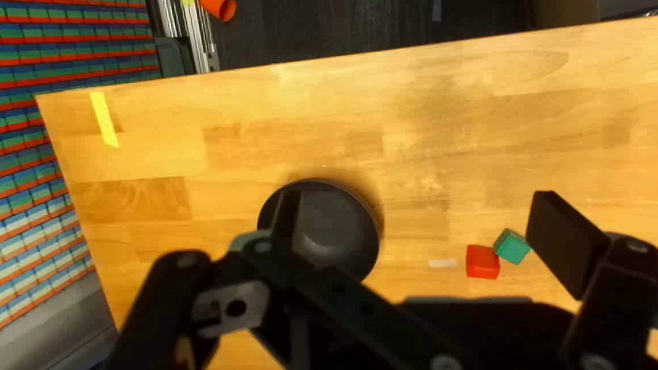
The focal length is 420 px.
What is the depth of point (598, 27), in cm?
47.9
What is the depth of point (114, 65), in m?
1.13
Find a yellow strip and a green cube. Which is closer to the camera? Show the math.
Yellow strip: pixel (96, 95), depth ≈ 67.0 cm
Green cube: pixel (512, 248), depth ≈ 56.3 cm
Compare the depths: 56.3 < 67.0
Closer: green cube
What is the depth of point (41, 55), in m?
0.93
